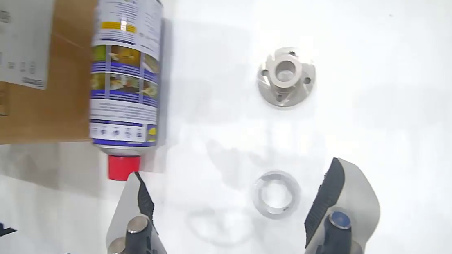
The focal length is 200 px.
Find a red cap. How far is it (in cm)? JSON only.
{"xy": [120, 168], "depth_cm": 21.6}
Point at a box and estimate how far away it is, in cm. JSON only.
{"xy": [59, 104], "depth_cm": 21.4}
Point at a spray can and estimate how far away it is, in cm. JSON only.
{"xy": [127, 18], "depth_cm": 17.8}
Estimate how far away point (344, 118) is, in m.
0.19
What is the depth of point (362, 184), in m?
0.09
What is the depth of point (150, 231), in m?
0.08
